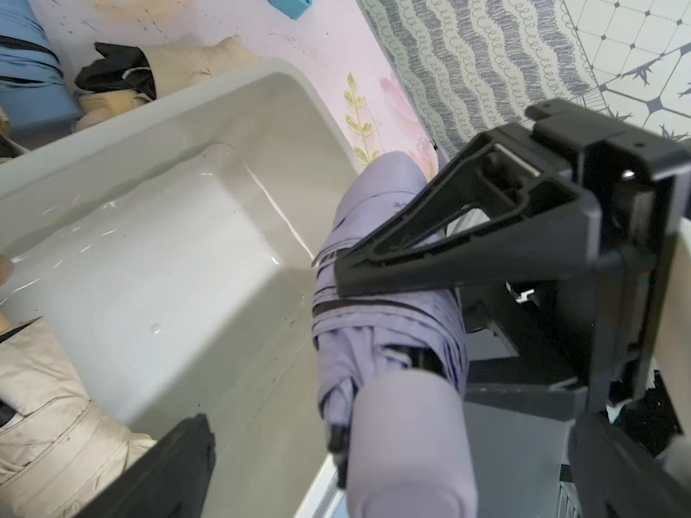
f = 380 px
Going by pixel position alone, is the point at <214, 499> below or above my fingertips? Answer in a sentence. The point at <214, 499> appears below the fingertips in the image.
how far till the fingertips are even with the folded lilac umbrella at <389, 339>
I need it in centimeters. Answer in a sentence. The forward distance from the fingertips along the gripper's axis to the folded lilac umbrella at <389, 339> is 2.3cm.
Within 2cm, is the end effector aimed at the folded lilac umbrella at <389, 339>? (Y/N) Y
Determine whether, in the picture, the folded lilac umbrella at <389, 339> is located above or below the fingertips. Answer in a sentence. In the picture, the folded lilac umbrella at <389, 339> is above the fingertips.
